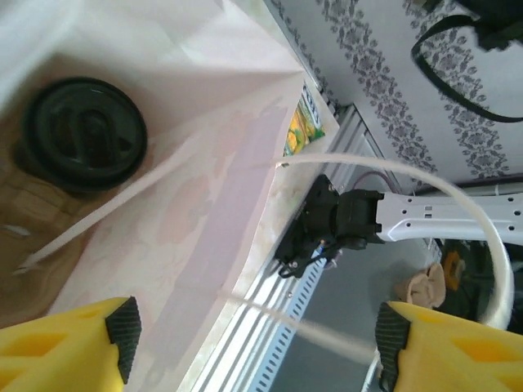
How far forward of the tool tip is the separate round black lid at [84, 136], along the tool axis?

0.162 metres or so.

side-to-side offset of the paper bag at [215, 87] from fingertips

For the paper bag at [215, 87]: 0.031 metres left.

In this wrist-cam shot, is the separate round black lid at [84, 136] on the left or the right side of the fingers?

Left, as far as I can tell.

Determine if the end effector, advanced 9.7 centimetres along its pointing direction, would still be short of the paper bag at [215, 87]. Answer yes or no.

Yes

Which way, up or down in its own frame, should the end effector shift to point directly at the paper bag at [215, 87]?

Move up.

